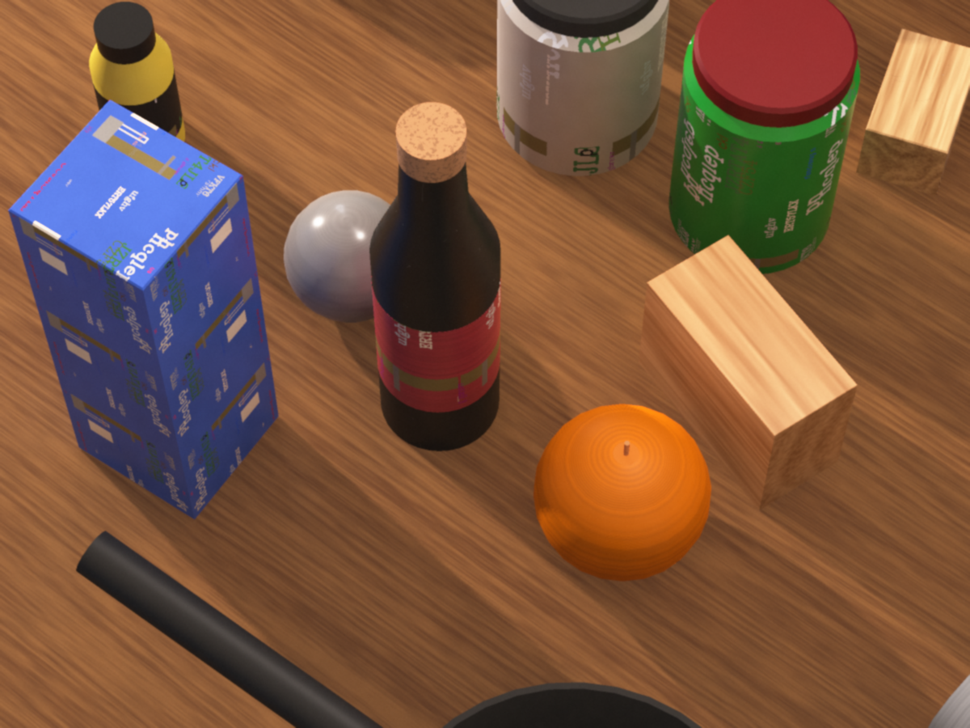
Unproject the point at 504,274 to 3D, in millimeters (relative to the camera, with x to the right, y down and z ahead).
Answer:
(10, -46, 1292)

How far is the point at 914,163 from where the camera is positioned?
129.9 cm

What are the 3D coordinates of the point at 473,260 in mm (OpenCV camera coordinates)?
(-5, -46, 1113)

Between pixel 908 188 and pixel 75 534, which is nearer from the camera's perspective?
pixel 75 534

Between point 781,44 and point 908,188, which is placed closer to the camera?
point 781,44

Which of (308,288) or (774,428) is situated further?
(308,288)

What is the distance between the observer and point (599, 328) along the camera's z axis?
4.186 ft

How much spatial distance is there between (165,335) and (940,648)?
1.311 feet

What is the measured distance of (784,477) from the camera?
120.8 centimetres

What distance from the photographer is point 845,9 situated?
138.0cm

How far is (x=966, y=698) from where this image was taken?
1.030 m

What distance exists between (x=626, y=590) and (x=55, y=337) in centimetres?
29.8

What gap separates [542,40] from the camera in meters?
1.226

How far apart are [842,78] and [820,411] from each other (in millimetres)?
158

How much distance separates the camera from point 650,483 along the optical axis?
1.146 metres

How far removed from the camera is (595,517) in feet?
3.763

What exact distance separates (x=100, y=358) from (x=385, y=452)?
17.4 cm
